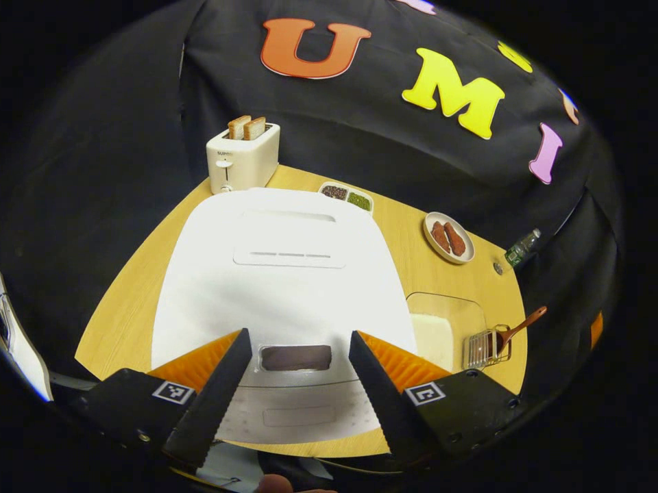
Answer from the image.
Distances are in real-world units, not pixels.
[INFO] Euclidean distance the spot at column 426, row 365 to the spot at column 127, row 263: 0.49 metres
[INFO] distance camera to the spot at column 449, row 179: 0.63 metres
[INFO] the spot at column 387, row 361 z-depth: 0.11 metres
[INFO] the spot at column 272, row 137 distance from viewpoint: 0.43 metres
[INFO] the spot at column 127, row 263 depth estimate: 0.29 metres
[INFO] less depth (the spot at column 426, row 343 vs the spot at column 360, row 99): The spot at column 426, row 343
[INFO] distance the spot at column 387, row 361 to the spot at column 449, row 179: 0.72 metres
